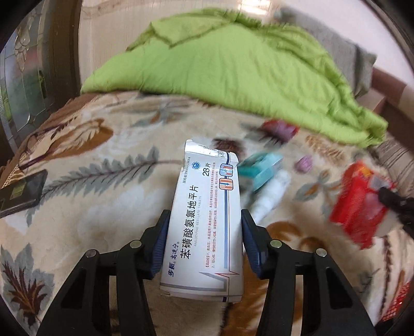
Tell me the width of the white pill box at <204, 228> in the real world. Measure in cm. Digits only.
4.9
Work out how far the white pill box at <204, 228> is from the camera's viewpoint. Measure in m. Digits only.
0.100
